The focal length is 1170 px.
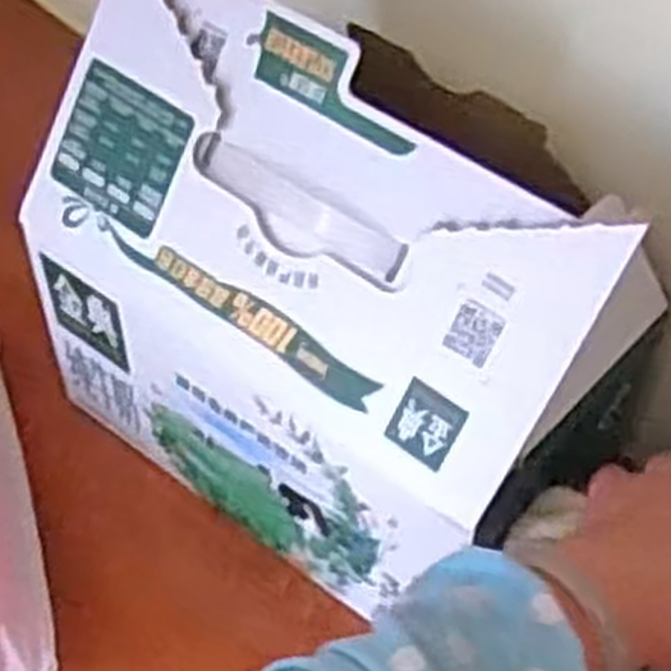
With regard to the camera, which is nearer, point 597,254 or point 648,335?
point 597,254

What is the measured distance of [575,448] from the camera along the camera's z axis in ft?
1.828

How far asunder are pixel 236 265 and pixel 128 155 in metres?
0.077

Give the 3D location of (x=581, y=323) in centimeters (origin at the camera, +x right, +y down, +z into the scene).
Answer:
(9.5, -0.4, 45.2)

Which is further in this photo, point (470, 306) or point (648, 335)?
point (648, 335)

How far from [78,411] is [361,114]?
27.9cm

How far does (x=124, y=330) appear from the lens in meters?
0.591

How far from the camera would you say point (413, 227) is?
1.611ft

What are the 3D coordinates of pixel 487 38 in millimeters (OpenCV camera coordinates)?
(76, -146, 599)

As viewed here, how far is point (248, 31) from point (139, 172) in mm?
82

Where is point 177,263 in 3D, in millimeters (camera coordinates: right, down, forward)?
(-73, -33, 548)

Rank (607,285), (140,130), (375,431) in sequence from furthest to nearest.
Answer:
(140,130)
(375,431)
(607,285)

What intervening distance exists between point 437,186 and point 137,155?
15.1 cm

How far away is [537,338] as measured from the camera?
0.461 metres

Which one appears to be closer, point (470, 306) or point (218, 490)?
point (470, 306)

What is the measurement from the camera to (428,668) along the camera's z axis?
1.131 ft

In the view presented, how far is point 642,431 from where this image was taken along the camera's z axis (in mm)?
570

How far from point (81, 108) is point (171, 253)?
83mm

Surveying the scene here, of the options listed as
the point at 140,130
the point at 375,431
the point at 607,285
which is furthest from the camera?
the point at 140,130

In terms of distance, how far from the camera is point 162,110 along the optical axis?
54.6cm

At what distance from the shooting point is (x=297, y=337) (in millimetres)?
519

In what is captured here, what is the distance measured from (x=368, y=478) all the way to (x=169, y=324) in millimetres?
126

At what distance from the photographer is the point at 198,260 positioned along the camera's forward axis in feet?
1.773
